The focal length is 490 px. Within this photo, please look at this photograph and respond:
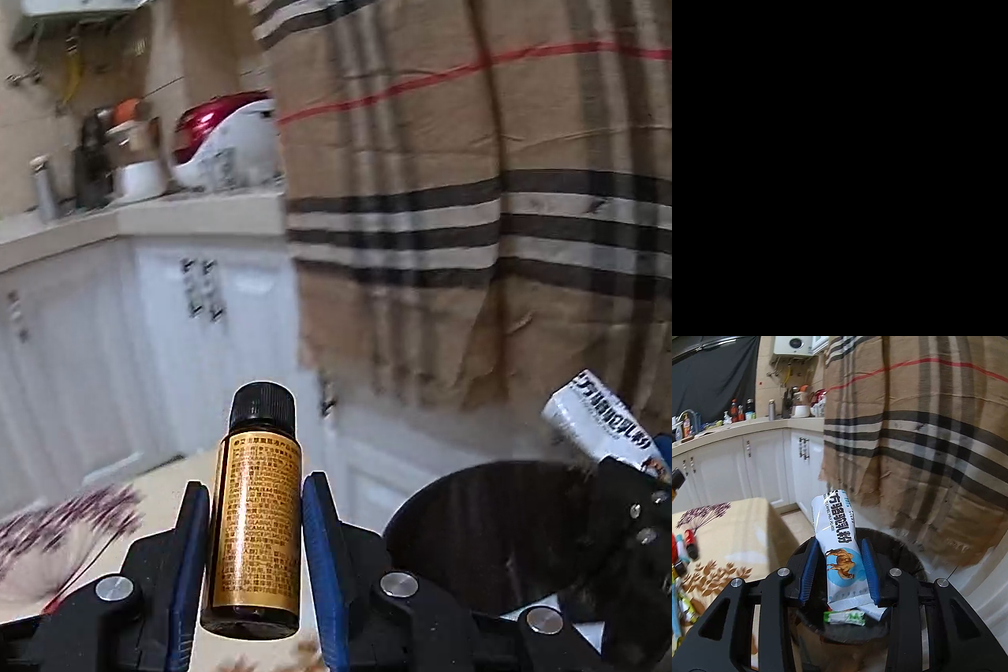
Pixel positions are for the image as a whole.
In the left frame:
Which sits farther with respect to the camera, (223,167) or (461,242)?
(223,167)

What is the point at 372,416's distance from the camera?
0.71 m

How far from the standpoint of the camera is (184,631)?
0.224 ft

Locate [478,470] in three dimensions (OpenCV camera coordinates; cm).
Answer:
(14.3, 12.7, 44.8)

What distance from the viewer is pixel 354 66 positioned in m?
0.46

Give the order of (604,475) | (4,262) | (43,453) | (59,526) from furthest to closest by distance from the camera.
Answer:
(43,453), (4,262), (59,526), (604,475)

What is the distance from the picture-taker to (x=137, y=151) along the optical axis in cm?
118.4

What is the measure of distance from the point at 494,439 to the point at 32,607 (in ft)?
1.71

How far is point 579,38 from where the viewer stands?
0.30 m

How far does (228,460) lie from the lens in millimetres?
121

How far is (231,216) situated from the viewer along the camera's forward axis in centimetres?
74.2

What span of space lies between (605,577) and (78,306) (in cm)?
110.3

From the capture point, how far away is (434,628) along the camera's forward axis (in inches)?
2.63

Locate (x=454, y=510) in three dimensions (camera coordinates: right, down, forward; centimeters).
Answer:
(11.9, 16.3, 43.6)

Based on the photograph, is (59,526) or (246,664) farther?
(59,526)

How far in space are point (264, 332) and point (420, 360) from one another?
1.184ft

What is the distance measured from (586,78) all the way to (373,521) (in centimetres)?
72.0

